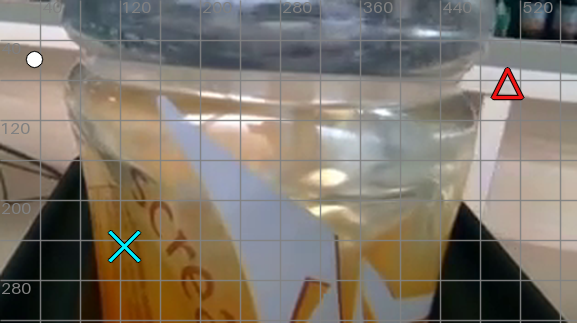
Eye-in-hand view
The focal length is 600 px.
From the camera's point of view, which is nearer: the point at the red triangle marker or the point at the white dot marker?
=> Going with the point at the red triangle marker.
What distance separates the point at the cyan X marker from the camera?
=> It's 83 millimeters away.
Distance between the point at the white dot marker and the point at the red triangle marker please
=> My estimate is 463 millimeters.
